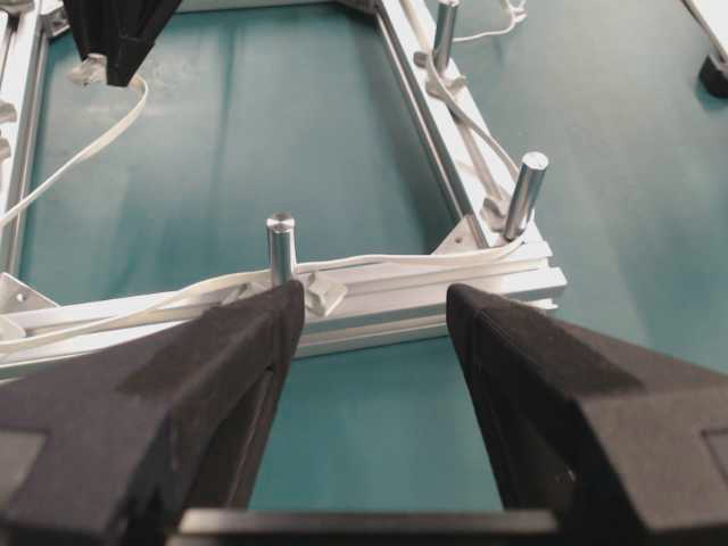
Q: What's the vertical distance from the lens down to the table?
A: around 299 mm
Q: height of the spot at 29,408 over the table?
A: around 241 mm
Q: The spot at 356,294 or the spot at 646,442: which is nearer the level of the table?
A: the spot at 356,294
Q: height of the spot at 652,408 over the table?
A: around 243 mm
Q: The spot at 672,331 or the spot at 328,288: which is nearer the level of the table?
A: the spot at 672,331
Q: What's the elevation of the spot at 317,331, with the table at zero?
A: around 20 mm
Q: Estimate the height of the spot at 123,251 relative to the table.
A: around 0 mm
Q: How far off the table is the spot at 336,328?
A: around 19 mm
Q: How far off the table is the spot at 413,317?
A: around 19 mm
